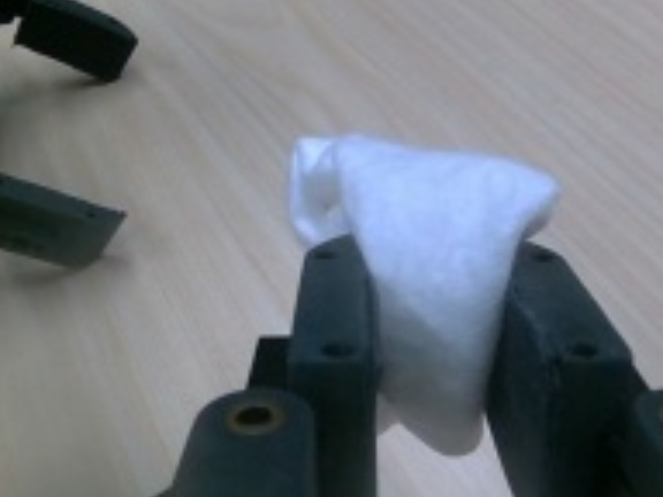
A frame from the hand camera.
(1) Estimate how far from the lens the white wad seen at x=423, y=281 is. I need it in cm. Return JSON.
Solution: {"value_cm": 9.3}
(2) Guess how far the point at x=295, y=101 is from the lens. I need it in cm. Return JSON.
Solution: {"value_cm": 27.8}
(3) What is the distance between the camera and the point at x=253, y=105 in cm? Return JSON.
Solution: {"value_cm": 28.2}
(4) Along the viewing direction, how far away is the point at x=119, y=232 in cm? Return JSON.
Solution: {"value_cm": 25.2}
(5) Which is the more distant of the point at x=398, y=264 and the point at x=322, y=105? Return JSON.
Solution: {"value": "point at x=322, y=105"}
